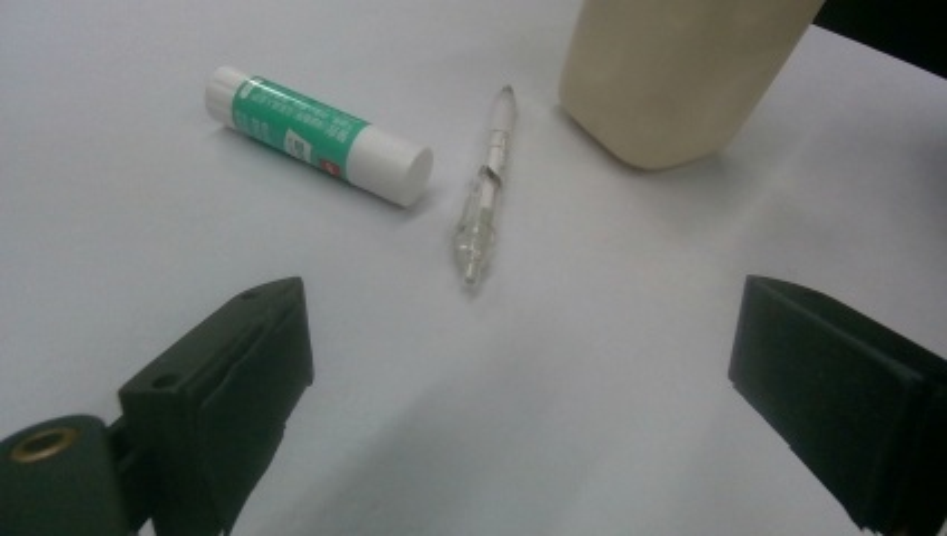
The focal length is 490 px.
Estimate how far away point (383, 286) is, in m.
0.172
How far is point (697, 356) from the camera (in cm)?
17.6
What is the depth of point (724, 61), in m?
0.198
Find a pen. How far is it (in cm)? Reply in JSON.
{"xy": [474, 235], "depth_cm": 18.7}
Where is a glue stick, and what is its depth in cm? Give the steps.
Position in the image: (324, 137)
Edges: (207, 87), (426, 182)
Size in pixels = sqrt((426 - 207)^2 + (182 - 87)^2) = 239 px
True size ≈ 9.9 cm
Distance = focal length * true size / size in pixels = 490 * 9.9 / 239 = 20.3 cm
